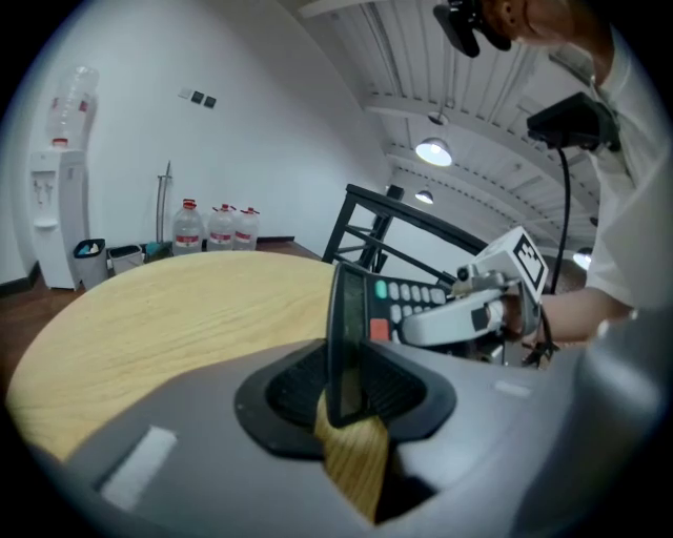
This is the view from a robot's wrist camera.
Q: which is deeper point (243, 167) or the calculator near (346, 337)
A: Point (243, 167).
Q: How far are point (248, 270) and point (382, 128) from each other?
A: 4.28 m.
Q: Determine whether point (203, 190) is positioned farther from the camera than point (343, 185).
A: No.
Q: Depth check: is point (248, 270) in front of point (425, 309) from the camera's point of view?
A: No.
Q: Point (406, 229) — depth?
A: 5.52 m.
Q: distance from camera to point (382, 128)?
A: 2.90 m.
